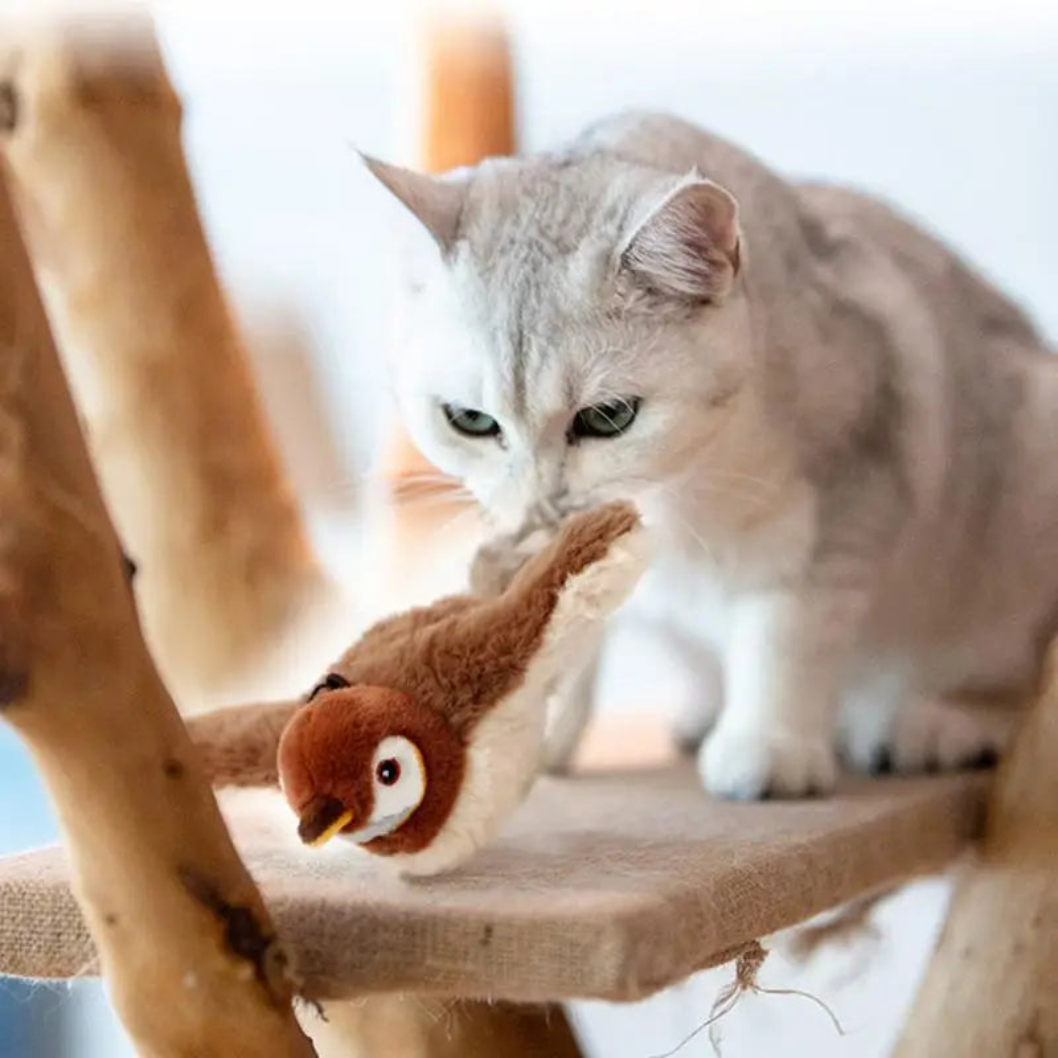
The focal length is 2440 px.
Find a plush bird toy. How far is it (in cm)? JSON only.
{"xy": [435, 706], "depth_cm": 61.7}
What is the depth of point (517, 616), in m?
0.623
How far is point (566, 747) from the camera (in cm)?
80.4
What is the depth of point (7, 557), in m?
0.535
